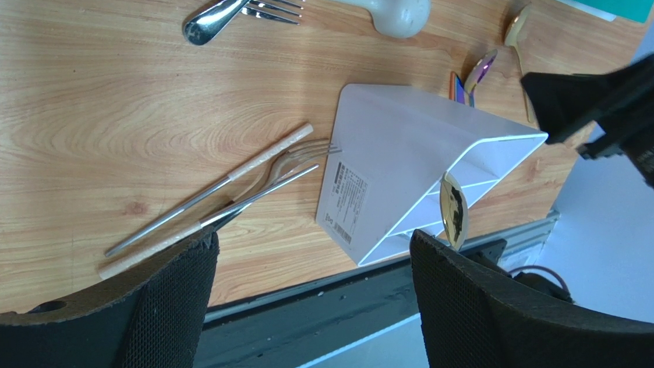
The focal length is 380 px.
What's the as-the-crow-flies distance from pixel (x=14, y=219) to pixel (x=399, y=273) in centimetres? Answer in a sentence. In the real scene, pixel (x=14, y=219) and pixel (x=399, y=273) are separated by 43.4 cm, point to point.
What's the as-the-crow-flies distance from pixel (x=109, y=125) to pixel (x=107, y=258) in centimetres? Answer in a sentence. In the real scene, pixel (x=109, y=125) and pixel (x=107, y=258) are separated by 10.4 cm, point to point.
What's the as-the-crow-flies distance from pixel (x=407, y=358) to pixel (x=57, y=159) in centimetres? Answer in a sentence. In the real scene, pixel (x=407, y=358) and pixel (x=57, y=159) are separated by 64.9 cm, point to point.
